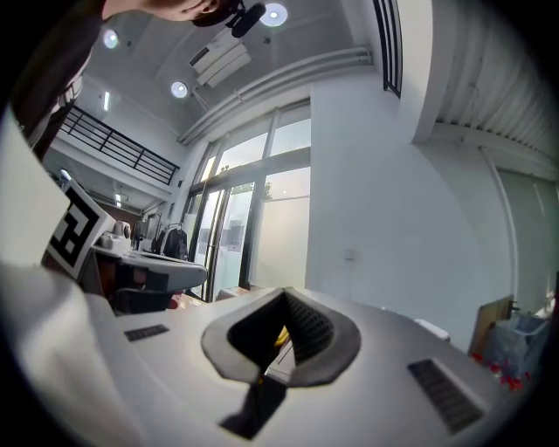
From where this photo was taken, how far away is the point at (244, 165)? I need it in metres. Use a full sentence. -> Measured from the camera, the point at (244, 165) is 2.358 metres away.
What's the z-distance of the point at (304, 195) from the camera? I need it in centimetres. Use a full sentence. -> Looking through the camera, the point at (304, 195) is about 171.7 centimetres away.
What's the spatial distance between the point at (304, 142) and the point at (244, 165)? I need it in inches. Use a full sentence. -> A string stretched from the point at (304, 142) to the point at (244, 165) would measure 47.0 inches.
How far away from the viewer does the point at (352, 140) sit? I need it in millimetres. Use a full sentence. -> Measured from the camera, the point at (352, 140) is 1263 millimetres away.
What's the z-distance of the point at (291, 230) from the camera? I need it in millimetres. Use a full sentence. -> Measured from the camera, the point at (291, 230) is 1626 millimetres away.
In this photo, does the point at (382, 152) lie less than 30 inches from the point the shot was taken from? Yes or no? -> no
